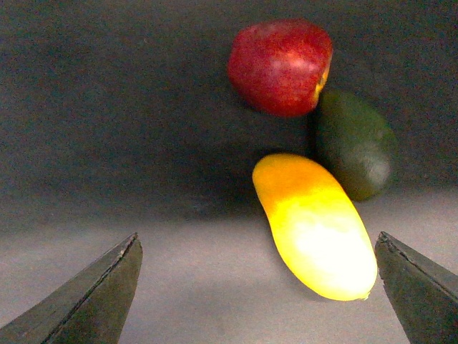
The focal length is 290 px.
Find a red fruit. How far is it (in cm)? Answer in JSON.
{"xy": [279, 64], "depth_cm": 21.1}
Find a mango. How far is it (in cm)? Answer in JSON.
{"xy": [322, 240], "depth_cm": 18.6}
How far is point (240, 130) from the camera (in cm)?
25.6
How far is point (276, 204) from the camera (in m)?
0.209
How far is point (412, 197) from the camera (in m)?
0.234
